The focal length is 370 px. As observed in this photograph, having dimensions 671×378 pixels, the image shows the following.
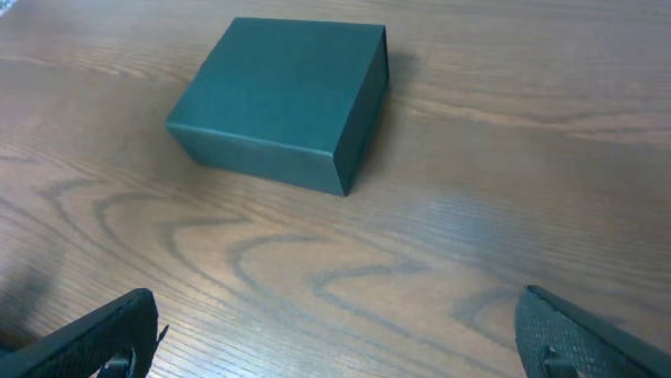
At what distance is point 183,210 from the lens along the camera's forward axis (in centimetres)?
43.6

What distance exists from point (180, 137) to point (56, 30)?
0.541 metres

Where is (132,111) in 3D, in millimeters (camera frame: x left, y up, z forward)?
(304, 116, 542)

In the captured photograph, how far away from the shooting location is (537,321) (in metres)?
0.084

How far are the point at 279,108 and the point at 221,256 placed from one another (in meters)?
0.169

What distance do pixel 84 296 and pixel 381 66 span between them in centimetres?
42.3

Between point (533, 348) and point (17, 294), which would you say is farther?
point (17, 294)

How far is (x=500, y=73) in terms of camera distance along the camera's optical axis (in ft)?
1.477

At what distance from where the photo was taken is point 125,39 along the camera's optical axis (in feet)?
2.112

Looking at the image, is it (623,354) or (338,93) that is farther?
(338,93)

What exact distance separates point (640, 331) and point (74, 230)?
590mm

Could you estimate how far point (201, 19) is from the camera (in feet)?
2.060

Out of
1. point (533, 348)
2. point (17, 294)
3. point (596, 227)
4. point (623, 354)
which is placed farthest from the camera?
point (17, 294)

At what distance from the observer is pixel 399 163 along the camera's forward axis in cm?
41.2

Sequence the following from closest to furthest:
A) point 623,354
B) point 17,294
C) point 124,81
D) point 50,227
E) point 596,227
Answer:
1. point 623,354
2. point 596,227
3. point 17,294
4. point 50,227
5. point 124,81

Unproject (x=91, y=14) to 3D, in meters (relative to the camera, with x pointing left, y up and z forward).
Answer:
(0.485, 0.347, 0.712)

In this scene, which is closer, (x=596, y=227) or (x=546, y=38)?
(x=596, y=227)

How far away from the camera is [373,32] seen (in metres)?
0.406

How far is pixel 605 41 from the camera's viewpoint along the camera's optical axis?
0.445 m

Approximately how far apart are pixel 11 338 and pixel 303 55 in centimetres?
44.1

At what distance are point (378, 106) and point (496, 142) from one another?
14.1 cm

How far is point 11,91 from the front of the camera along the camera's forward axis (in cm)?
62.9

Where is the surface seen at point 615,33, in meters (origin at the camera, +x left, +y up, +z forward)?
(-0.343, 0.190, 0.448)
